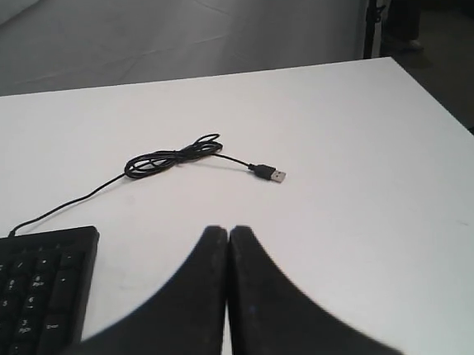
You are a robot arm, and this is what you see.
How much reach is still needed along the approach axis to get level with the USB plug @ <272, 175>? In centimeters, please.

29.8 centimeters from the fingertips.

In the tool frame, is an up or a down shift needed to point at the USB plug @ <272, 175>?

Move down.

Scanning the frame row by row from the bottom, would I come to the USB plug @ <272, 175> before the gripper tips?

No.

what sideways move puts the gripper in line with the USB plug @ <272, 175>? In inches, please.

My estimate is 2.2 inches to the right.

